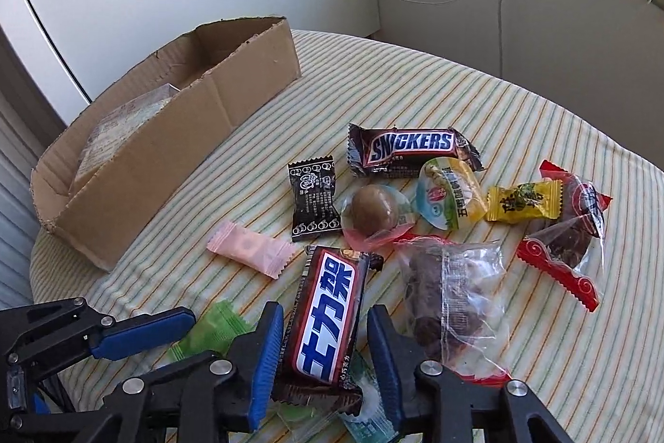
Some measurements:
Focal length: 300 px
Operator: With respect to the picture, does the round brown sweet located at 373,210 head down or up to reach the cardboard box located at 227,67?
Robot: Up
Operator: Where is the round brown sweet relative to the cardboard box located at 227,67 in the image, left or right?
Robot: Right
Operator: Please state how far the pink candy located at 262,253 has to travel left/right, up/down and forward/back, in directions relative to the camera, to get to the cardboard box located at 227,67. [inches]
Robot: 1 inch left / 5 inches up / 1 inch forward
